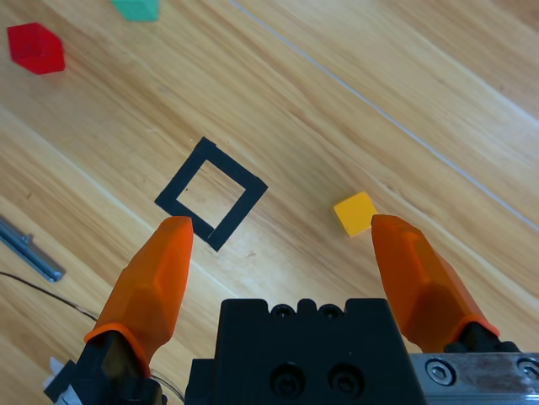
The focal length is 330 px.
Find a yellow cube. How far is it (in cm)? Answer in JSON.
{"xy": [354, 213], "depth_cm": 35.8}
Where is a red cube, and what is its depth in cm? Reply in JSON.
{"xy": [35, 48], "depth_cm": 38.3}
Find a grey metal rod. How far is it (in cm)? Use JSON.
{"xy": [29, 249], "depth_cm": 41.0}
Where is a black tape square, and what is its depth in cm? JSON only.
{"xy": [235, 164], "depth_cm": 40.8}
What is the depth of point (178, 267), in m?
0.12
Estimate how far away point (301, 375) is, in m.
0.07
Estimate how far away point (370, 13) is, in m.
0.40
